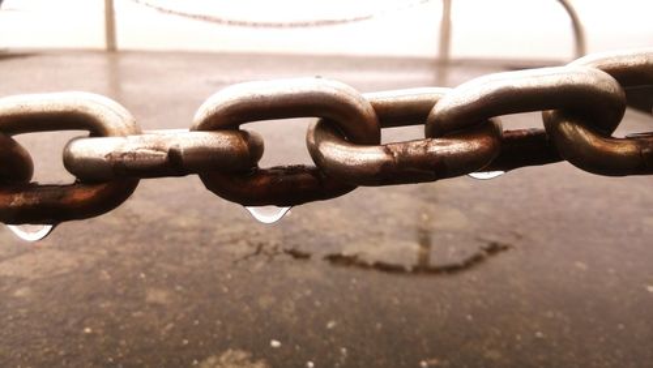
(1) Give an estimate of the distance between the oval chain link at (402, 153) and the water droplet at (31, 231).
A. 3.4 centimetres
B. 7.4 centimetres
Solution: B
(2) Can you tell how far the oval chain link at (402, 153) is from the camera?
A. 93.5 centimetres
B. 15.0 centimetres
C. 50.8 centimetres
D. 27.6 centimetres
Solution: B
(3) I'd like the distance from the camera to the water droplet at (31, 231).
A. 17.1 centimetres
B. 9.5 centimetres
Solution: A
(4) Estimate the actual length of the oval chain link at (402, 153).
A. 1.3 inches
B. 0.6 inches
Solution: A
